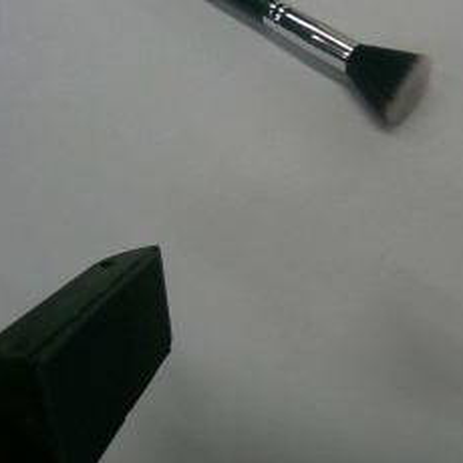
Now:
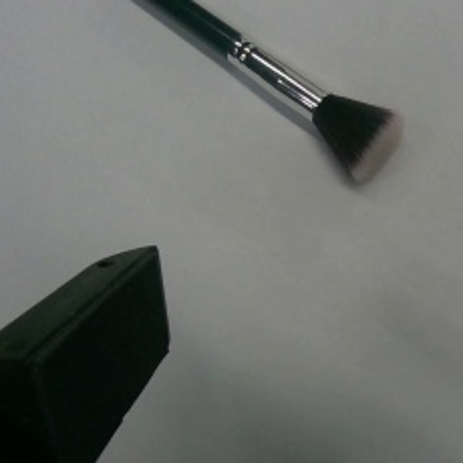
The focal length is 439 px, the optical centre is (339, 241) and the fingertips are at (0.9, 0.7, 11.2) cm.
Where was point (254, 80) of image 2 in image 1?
[288, 38]
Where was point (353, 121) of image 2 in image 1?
[386, 63]
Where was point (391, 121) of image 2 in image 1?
[422, 61]
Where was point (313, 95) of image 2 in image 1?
[345, 46]
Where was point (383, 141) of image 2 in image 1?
[416, 78]
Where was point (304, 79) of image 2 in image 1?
[337, 32]
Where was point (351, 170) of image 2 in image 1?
[385, 109]
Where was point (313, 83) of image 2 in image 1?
[344, 38]
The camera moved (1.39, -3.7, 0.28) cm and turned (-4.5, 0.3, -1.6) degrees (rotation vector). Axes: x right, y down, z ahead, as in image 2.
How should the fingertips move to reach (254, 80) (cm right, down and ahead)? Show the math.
Same point in image 1: (288, 38)
Lens distortion: small
Corrected for the turn = (288, 38) rotated by (4.5, -0.3, 1.6) degrees = (290, -7)
Shift in y = -7 − 80 = -87 px
Pixels from centre = -7 − 241 = -248 px
Depth = (focal length × move down − pixels from centre × move ahead) / shift = (439 × (-3.7) − (-248) × 0.28) / (-87) = (-1624.3 − (-69.44)) / (-87) = -1554.86 / (-87) = 17.9 cm
Right of the camera = (x − centre x) × depth / focal length = (254 − 339) × 17.9 / 439 = -3.5 cm
Down from the camera = (y − centre y) × depth / focal length = (80 − 241) × 17.9 / 439 = -6.6 cm
From the fingertips = (right, down, depth) − fingertips = (-3.5, -6.6, 17.9) − (0.9, 0.7, 11.2) = (-4.4, -7.3, 6.7) cm
If I closed now, would that point be between the fingertips? no
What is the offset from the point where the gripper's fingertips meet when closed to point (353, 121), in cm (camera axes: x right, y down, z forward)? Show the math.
Same point in image 1: (386, 63)
Lens distortion: small
Corrected for the turn = (386, 63) rotated by (4.5, -0.3, 1.6) degrees = (391, 23)
Shift in y = 23 − 121 = -98 px
Pixels from centre = 23 − 241 = -218 px
Depth = (focal length × move down − pixels from centre × move ahead) / shift = (439 × (-3.7) − (-218) × 0.28) / (-98) = (-1624.3 − (-61.04)) / (-98) = -1563.26 / (-98) = 16.0 cm
Right of the camera = (x − centre x) × depth / focal length = (353 − 339) × 16.0 / 439 = 0.5 cm
Down from the camera = (y − centre y) × depth / focal length = (121 − 241) × 16.0 / 439 = -4.4 cm
From the fingertips = (right, down, depth) − fingertips = (0.5, -4.4, 16.0) − (0.9, 0.7, 11.2) = (-0.4, -5.1, 4.8) cm
If I closed now, would that point be between the fingertips? no
